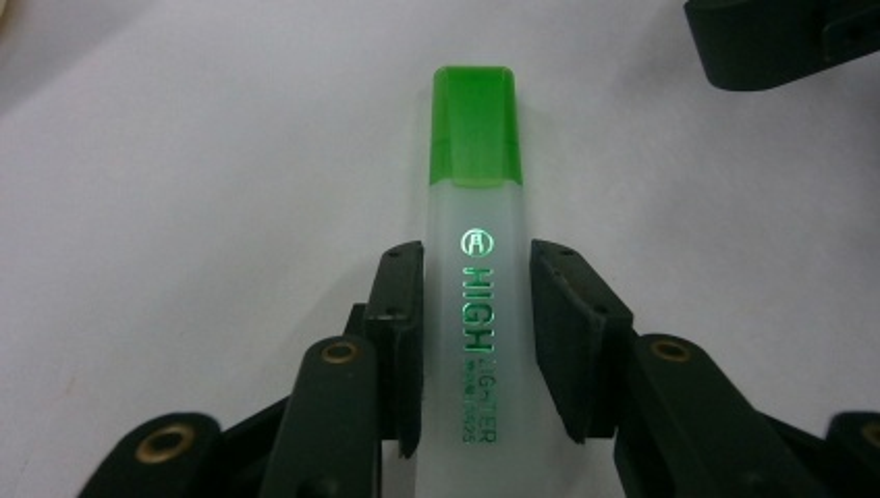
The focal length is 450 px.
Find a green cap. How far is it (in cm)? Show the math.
Position in the image: (474, 142)
Opposite edges: (432, 126), (515, 126)
Size in pixels = 515 - 432 = 83 px
Actual size: about 1.9 cm
Depth = focal length * actual size / size in pixels = 450 * 1.9 / 83 = 10.3 cm
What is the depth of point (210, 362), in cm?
11.1
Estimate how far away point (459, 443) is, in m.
0.07
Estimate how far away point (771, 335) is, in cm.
11.3
